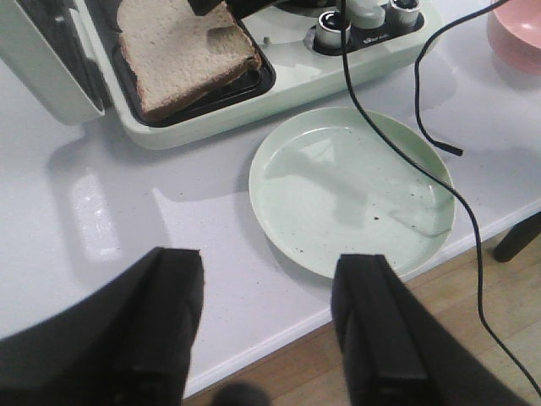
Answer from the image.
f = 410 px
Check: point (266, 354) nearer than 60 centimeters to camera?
yep
